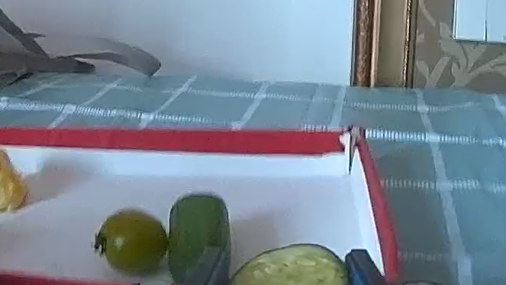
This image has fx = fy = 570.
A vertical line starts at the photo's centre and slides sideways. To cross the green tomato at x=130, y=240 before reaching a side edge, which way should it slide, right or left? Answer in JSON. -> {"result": "left"}
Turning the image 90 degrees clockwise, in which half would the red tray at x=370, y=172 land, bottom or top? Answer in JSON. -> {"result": "bottom"}
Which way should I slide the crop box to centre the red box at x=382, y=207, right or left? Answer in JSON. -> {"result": "right"}
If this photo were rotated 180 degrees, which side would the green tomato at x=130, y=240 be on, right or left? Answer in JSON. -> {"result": "right"}
